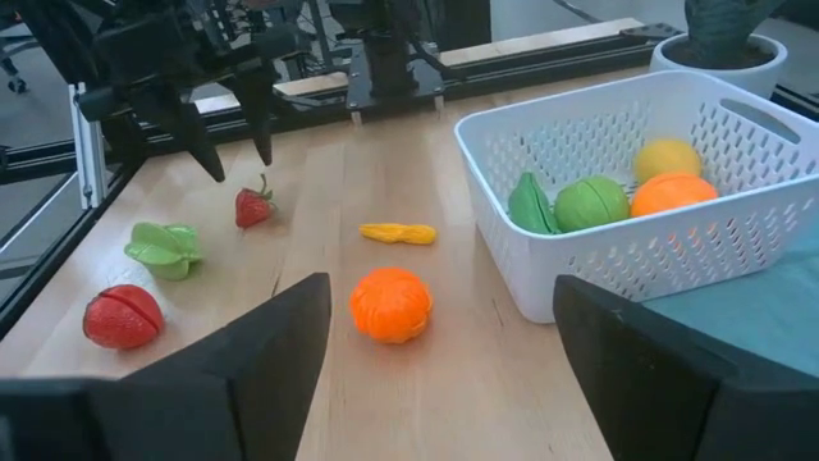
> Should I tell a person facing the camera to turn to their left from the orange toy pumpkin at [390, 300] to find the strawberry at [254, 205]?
no
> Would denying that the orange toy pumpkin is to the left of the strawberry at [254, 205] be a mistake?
no
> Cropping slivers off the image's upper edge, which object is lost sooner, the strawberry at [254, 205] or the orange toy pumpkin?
the strawberry
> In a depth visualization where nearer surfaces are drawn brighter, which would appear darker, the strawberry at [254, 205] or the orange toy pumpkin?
the strawberry
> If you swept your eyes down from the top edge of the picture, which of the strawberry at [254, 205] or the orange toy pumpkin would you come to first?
the strawberry
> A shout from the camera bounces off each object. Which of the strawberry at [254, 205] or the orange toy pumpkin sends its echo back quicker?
the orange toy pumpkin
